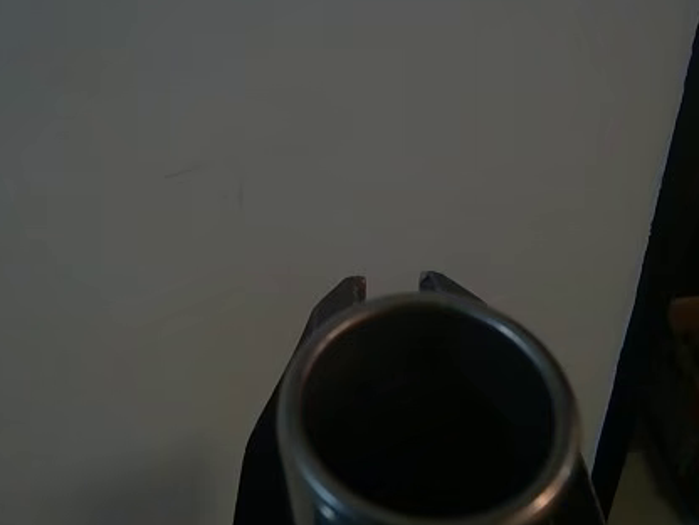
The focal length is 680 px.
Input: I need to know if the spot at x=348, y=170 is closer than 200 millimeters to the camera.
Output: No.
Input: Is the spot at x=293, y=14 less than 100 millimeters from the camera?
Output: No.
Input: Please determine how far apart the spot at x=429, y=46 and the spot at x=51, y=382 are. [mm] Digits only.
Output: 249
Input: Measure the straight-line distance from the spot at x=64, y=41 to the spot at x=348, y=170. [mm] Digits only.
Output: 135
